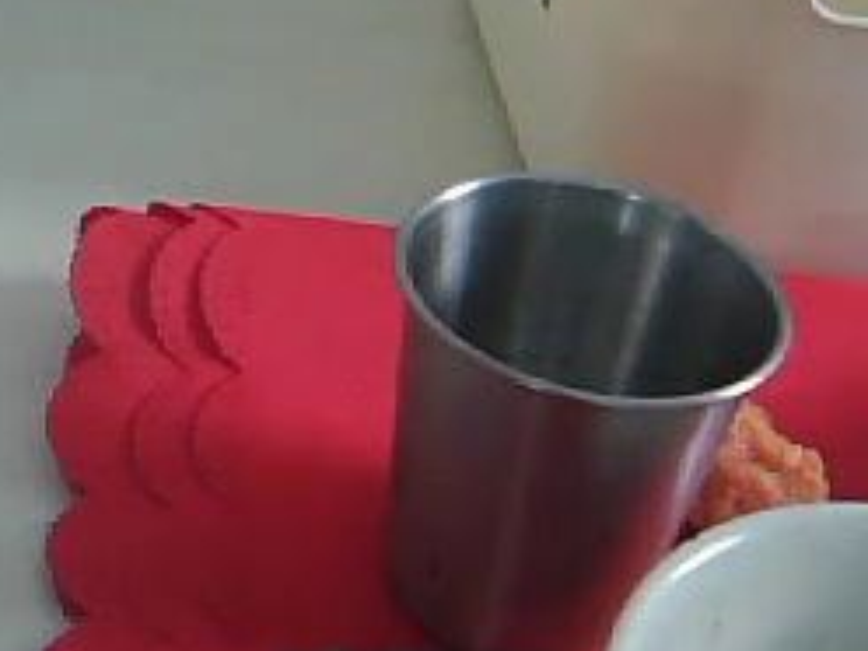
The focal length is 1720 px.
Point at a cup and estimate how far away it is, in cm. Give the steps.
Pixel: (575, 414)
Opposite edges: (396, 418), (725, 426)
Span in the image = sqrt((725 - 396)^2 + (426 - 418)^2) = 329 px
Physical span ≈ 6.0 cm
Distance from the camera = focal length * physical span / span in the image = 1720 * 6.0 / 329 = 31.4 cm
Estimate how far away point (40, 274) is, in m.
0.445
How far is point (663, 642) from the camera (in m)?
0.295
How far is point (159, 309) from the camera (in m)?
0.420
